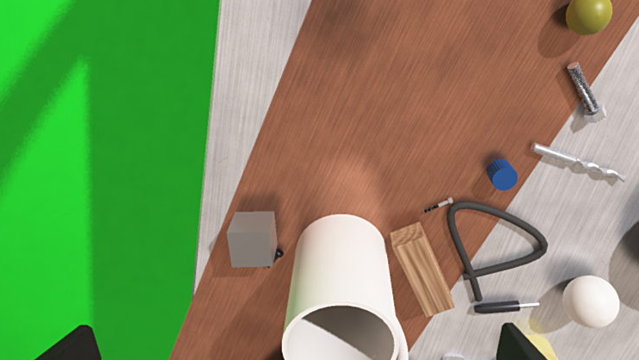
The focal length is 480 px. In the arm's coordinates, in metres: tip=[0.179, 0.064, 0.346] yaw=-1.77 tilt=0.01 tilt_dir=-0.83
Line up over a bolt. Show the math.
Bolt: at (439, 205)
Where the gripper would land: (328, 76)
Offset right in the picture ≈ 0.084 m
Offset up in the picture ≈ -0.099 m
Picture right, in the arm's axes = (cos(yaw), sin(yaw)) = (cos(-1.77), sin(-1.77)) = (-0.198, -0.980)
Picture up, in the arm's axes = (-sin(yaw), cos(yaw)) = (0.980, -0.198)
Move = offset right × picture right + offset up × picture up = 0.084 × (-0.198, -0.980) + (-0.099) × (0.980, -0.198) = (-0.114, -0.063) m
Goal = tip + move = (0.179, 0.064) + (-0.114, -0.063) = (0.065, 0.001) m
Distance to move = √((-0.114)² + (-0.063)²) = 0.130 m
Lined up before moving (within 0.02 m)? 0.130 ≥ 0.02, so no
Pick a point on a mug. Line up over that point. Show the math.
Mug: at (341, 332)
Where the gripper would land: (328, 76)
Offset right in the picture ≈ 0.009 m
Offset up in the picture ≈ -0.181 m
Picture right, in the arm's axes = (cos(yaw), sin(yaw)) = (cos(-1.77), sin(-1.77)) = (-0.198, -0.980)
Picture up, in the arm's axes = (-sin(yaw), cos(yaw)) = (0.980, -0.198)
Move = offset right × picture right + offset up × picture up = 0.009 × (-0.198, -0.980) + (-0.181) × (0.980, -0.198) = (-0.179, 0.027) m
Goal = tip + move = (0.179, 0.064) + (-0.179, 0.027) = (0.000, 0.091) m
Distance to move = √((-0.179)² + 0.027²) = 0.181 m
Lined up before moving (within 0.02 m)? 0.181 ≥ 0.02, so no
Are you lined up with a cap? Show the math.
Cap: at (501, 175)
Where the gripper would land: (328, 76)
Offset right in the picture ≈ 0.126 m
Offset up in the picture ≈ -0.068 m
Picture right, in the arm's axes = (cos(yaw), sin(yaw)) = (cos(-1.77), sin(-1.77)) = (-0.198, -0.980)
Picture up, in the arm's axes = (-sin(yaw), cos(yaw)) = (0.980, -0.198)
Move = offset right × picture right + offset up × picture up = 0.126 × (-0.198, -0.980) + (-0.068) × (0.980, -0.198) = (-0.092, -0.110) m
Goal = tip + move = (0.179, 0.064) + (-0.092, -0.110) = (0.087, -0.046) m
Distance to move = √((-0.092)² + (-0.110)²) = 0.143 m
Lined up (within 0.02 m)? 0.143 ≥ 0.02, so no
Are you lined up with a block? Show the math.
Block: at (252, 238)
Where the gripper would land: (328, 76)
Offset right in the picture ≈ -0.057 m
Offset up in the picture ≈ -0.112 m
Picture right, in the arm's axes = (cos(yaw), sin(yaw)) = (cos(-1.77), sin(-1.77)) = (-0.198, -0.980)
Picture up, in the arm's axes = (-sin(yaw), cos(yaw)) = (0.980, -0.198)
Move = offset right × picture right + offset up × picture up = -0.057 × (-0.198, -0.980) + (-0.112) × (0.980, -0.198) = (-0.098, 0.078) m
Goal = tip + move = (0.179, 0.064) + (-0.098, 0.078) = (0.081, 0.142) m
Distance to move = √((-0.098)² + 0.078²) = 0.125 m
Lined up (within 0.02 m)? 0.125 ≥ 0.02, so no
